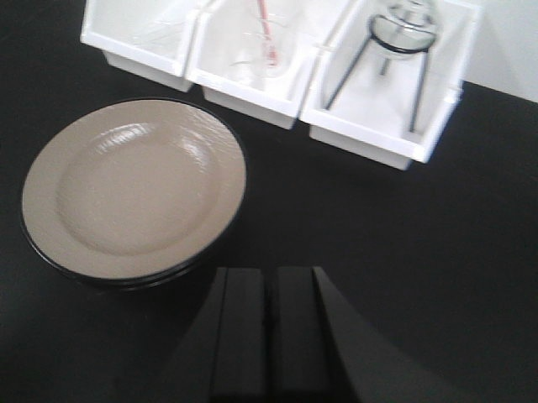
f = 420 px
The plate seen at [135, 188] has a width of 0.215 m.
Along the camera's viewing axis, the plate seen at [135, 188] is 0.449 m out.
